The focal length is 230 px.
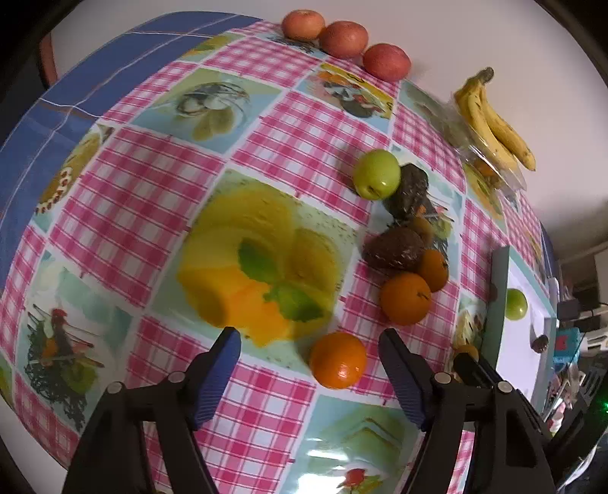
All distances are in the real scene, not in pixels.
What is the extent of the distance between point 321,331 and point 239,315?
0.054 meters

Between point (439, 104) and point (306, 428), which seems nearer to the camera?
point (306, 428)

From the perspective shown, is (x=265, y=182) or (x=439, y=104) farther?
(x=439, y=104)

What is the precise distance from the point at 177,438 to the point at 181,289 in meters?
0.103

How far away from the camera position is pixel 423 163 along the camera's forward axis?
0.743 feet

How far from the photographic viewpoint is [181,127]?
15.3 centimetres

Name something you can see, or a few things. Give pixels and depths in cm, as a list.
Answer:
- lone orange (337, 365): 12.0 cm

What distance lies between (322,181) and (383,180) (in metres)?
0.049

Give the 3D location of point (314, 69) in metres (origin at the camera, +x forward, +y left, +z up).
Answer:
(0.218, -0.009, 0.252)

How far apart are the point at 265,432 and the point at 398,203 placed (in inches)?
7.93

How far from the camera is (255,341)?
0.449 feet

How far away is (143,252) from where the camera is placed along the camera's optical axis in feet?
0.413

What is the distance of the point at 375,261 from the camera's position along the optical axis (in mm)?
163

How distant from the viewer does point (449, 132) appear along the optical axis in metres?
0.258

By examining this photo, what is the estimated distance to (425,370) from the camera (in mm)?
78

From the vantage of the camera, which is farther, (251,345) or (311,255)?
(311,255)

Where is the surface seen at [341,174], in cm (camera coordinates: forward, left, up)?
(18.8, -2.9, 7.9)

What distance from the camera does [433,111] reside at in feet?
0.976
